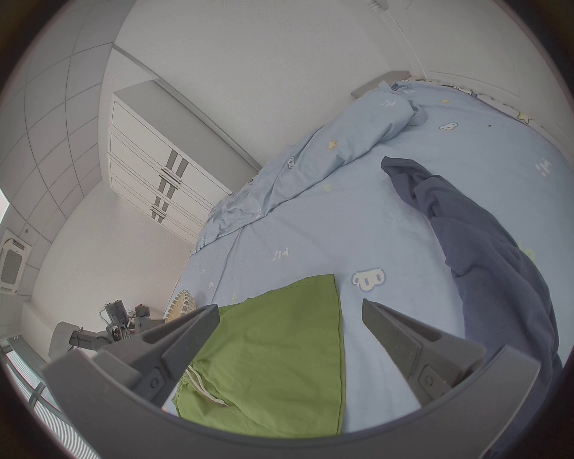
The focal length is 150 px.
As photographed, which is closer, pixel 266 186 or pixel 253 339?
pixel 253 339

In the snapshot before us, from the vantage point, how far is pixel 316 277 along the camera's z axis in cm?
25.7

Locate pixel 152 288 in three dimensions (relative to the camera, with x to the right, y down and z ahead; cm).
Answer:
(-228.6, 99.1, 203.3)

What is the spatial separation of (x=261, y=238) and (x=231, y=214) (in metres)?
0.347

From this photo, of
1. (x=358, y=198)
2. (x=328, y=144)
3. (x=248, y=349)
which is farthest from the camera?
(x=328, y=144)

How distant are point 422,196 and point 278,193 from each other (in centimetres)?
45.2

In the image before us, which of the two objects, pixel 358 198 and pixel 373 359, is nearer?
pixel 373 359

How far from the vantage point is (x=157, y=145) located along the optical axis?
97.0 cm

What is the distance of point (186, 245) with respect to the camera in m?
2.276

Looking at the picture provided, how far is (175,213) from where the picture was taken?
5.517ft

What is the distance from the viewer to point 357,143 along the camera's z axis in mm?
380

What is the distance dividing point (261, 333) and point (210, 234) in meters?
0.806

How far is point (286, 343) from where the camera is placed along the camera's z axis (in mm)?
231

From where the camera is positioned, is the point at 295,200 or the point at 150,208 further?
the point at 150,208

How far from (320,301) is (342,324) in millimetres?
53

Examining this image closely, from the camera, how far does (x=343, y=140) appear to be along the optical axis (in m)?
0.404

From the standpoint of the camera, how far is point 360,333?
0.175 metres

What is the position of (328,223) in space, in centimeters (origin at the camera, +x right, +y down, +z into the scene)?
(9.3, -1.4, 34.1)

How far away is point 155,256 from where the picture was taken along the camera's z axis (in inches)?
79.13

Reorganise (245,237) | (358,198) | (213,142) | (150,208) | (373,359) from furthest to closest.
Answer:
(150,208) > (213,142) > (245,237) > (358,198) > (373,359)

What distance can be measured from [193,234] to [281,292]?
215.8 cm

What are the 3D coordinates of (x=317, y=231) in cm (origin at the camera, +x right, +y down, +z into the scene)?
(7.1, 0.2, 35.2)

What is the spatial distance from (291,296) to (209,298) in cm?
42.5
